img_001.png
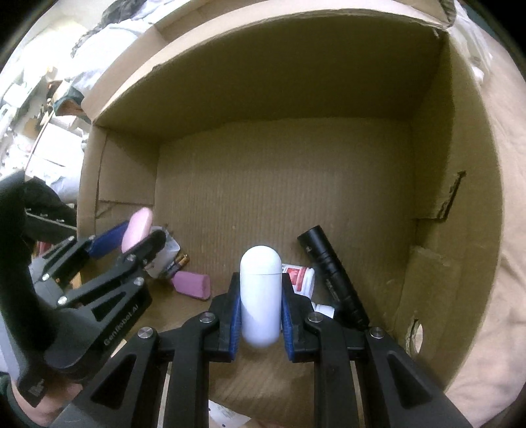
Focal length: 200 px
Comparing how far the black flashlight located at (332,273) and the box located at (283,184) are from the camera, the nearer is the black flashlight.
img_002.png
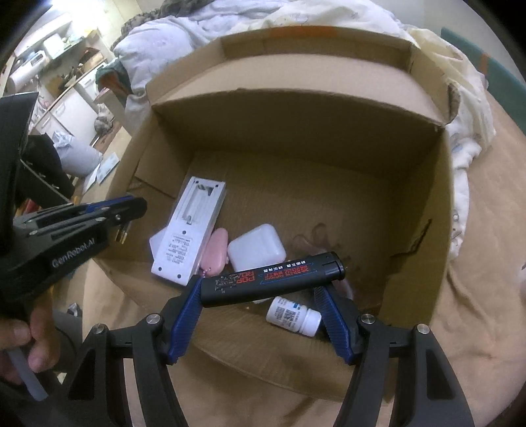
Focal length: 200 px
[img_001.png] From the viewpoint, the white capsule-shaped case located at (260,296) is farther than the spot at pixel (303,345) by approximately 0.028 m.
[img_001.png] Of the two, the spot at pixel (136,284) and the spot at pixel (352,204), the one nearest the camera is the spot at pixel (136,284).
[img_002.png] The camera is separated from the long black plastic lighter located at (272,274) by 0.107 m.
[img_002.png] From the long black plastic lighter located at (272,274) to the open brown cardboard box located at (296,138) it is 0.133 m.
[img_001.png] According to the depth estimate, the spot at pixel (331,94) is 0.106 m from the camera.
